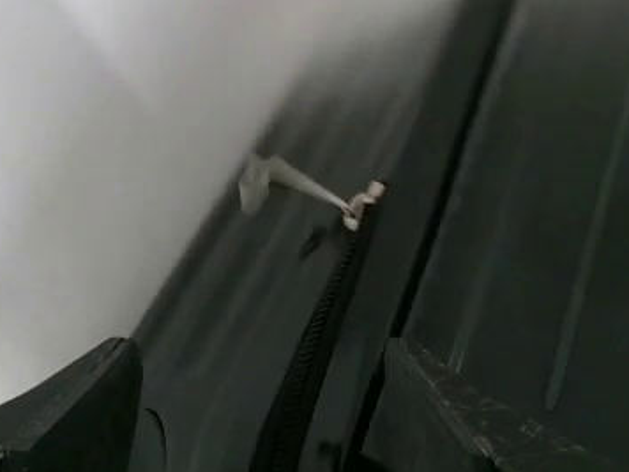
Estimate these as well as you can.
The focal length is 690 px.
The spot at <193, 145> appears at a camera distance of 11.5 inches.
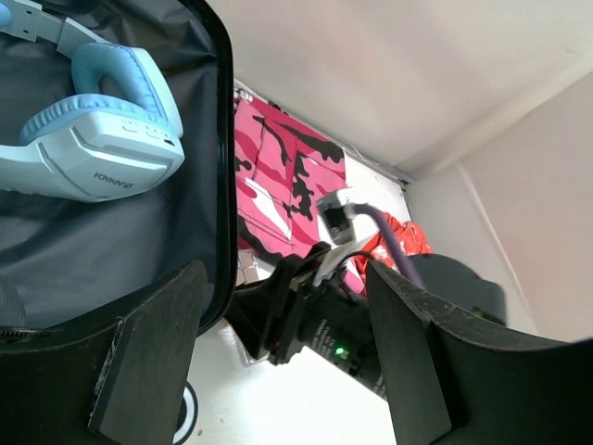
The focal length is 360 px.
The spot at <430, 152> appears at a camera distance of 36.5 inches.
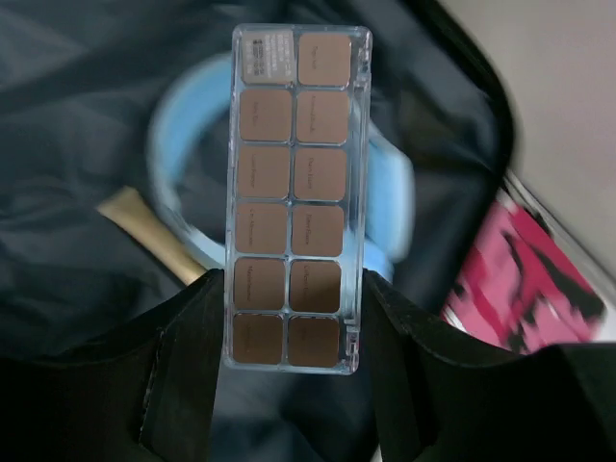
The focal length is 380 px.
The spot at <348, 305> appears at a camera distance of 5.4 inches.
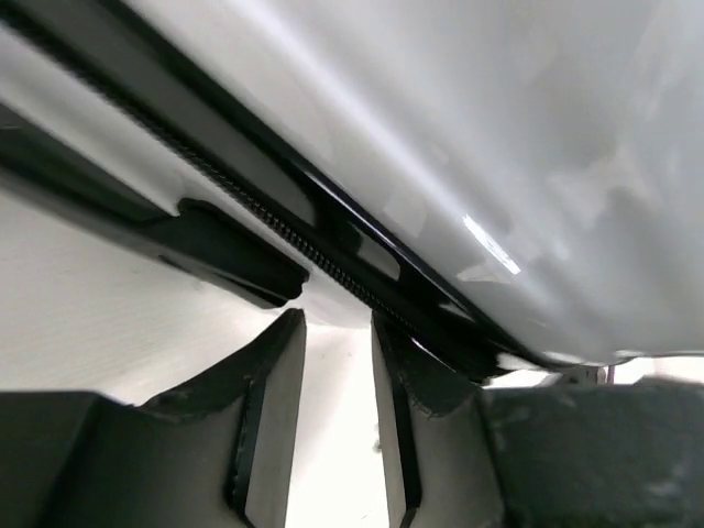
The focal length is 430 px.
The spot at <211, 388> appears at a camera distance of 3.1 inches.
